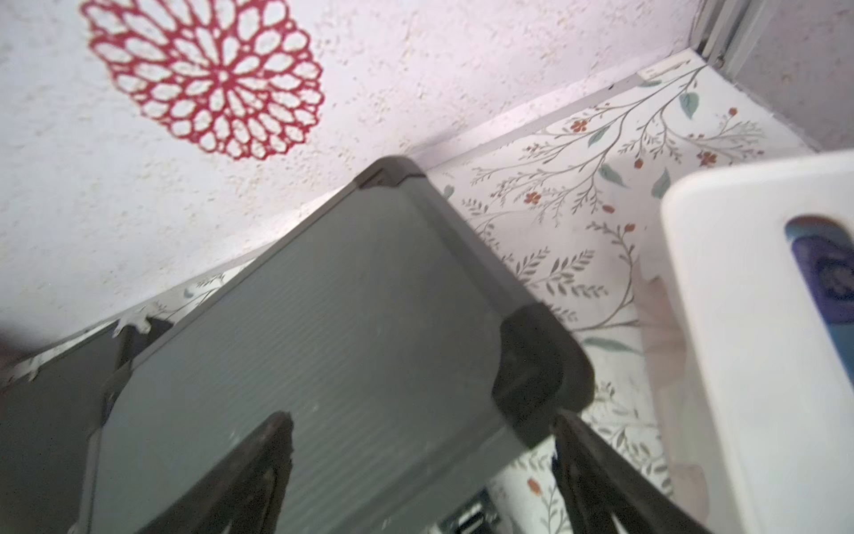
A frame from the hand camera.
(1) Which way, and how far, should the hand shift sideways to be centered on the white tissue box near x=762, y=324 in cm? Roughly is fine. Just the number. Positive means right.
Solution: +15
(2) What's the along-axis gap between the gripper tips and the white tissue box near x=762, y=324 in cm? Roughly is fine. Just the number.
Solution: 5
